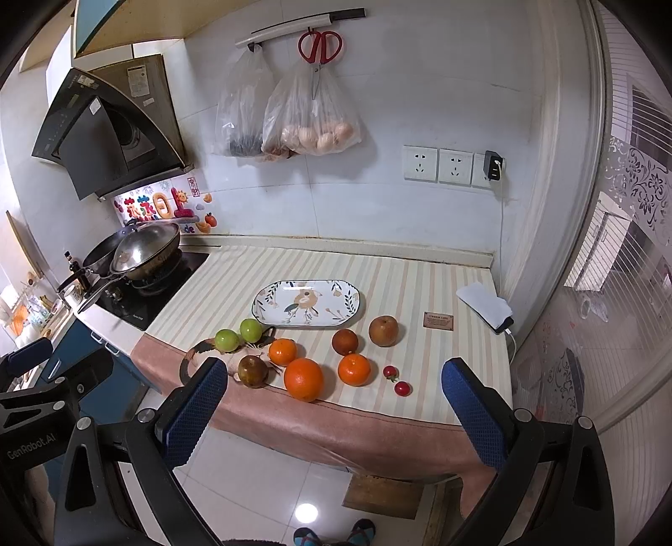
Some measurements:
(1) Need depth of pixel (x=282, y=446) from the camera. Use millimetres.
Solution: Approx. 510 mm.
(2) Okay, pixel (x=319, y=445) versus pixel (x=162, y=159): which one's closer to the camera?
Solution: Pixel (x=319, y=445).
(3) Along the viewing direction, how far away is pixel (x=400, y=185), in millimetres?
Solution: Approx. 640 mm.
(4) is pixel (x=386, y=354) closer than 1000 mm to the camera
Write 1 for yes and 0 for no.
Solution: 1
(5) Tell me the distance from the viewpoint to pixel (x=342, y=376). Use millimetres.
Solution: Approx. 483 mm.
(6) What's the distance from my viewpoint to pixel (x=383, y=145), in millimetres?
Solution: Approx. 576 mm.
